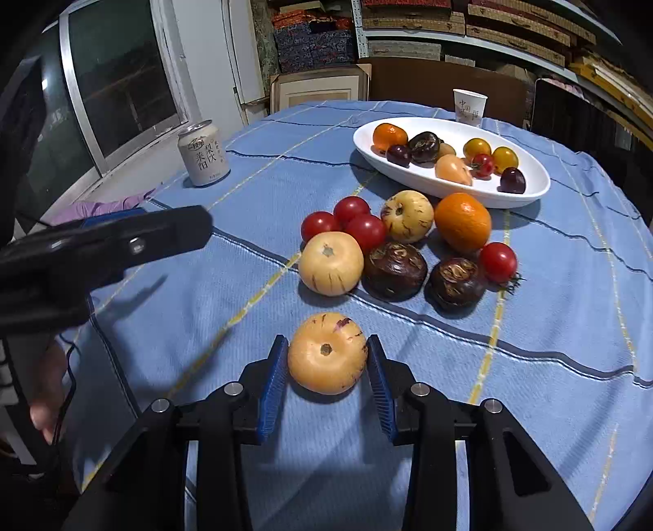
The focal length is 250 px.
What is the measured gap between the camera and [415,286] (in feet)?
0.501

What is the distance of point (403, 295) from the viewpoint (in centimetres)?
15.7

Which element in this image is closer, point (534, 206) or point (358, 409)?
point (358, 409)

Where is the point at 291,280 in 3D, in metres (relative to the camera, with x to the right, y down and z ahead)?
(-0.027, 0.001, 0.184)

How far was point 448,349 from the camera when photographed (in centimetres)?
13.4

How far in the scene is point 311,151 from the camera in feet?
1.118

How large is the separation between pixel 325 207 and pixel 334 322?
0.496 ft

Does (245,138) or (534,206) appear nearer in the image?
(534,206)

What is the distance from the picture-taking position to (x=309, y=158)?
1.058 feet

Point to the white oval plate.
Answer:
(527, 192)

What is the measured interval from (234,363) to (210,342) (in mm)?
27

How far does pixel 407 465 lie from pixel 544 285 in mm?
170

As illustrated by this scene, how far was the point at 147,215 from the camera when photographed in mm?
71

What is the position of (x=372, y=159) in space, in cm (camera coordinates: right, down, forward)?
(4.3, -11.8, 22.7)

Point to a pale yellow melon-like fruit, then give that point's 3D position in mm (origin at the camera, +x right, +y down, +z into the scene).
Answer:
(325, 358), at (-1, 36, 110)

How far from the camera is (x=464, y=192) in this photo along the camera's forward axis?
179 mm

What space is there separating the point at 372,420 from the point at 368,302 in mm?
76

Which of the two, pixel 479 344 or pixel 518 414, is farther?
pixel 479 344

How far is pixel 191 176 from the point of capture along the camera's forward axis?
31.0cm
